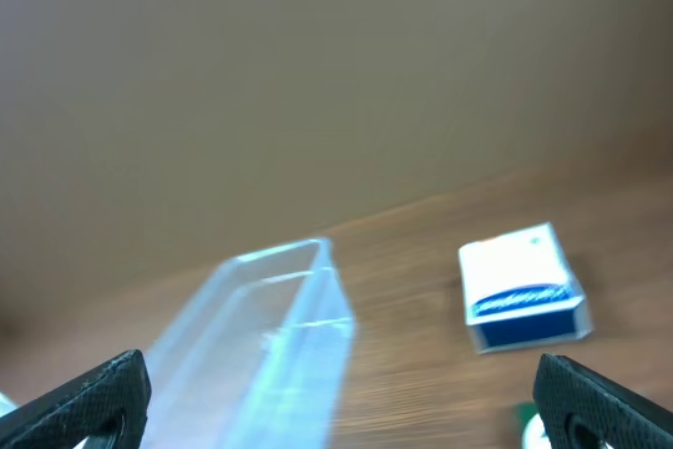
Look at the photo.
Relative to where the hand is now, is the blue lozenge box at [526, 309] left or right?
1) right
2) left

1

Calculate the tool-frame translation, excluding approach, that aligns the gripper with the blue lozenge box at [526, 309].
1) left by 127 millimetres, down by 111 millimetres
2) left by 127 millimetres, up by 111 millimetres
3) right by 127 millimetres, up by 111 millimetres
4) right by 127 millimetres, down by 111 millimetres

4

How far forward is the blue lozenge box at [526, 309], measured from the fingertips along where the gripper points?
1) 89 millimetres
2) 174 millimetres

2

